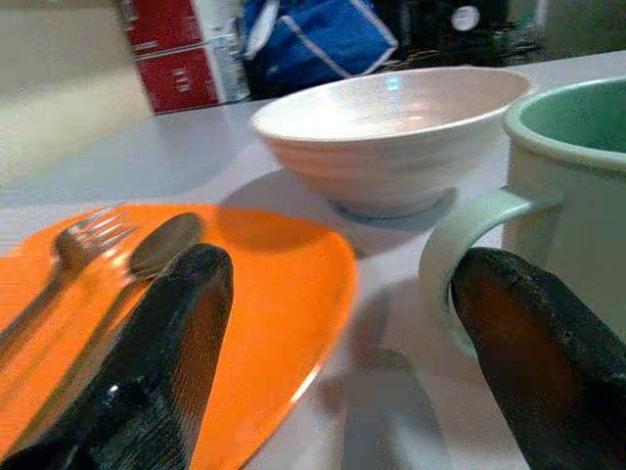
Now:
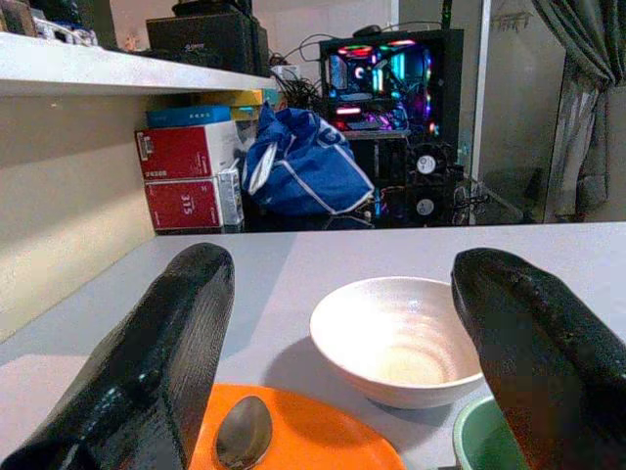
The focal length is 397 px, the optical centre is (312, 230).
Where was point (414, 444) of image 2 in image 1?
[384, 249]
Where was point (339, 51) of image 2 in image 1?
out of view
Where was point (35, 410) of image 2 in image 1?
out of view
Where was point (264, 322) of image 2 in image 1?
[237, 163]
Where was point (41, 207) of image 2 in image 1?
[0, 65]
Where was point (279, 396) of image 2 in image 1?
[220, 212]
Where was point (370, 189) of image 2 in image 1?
[391, 46]
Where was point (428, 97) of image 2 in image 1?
out of view
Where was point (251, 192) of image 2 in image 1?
[250, 56]
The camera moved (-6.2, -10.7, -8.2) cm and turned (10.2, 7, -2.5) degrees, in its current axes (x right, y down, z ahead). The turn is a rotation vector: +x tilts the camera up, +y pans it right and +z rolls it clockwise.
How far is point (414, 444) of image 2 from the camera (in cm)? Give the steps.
Same point in image 1: (384, 249)
Lens distortion: small
With the camera's turn undone = (384, 249) rotated by (-10.2, -7, 2.5) degrees = (333, 323)
Parallax in y = 323 - 444 = -121 px
Pixels from centre = 323 - 230 = 93 px
Depth = (focal length · move down - pixels from centre · move ahead) / parallax = (397 · (-10.7) - 93 · (-8.2)) / (-121) = (-4247.9 - (-762.6)) / (-121) = -3485.3 / (-121) = 28.8 cm
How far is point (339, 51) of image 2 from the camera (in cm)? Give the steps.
Same point in image 1: out of view, so can't triangulate
Depth by eye ≈ 116.8 cm
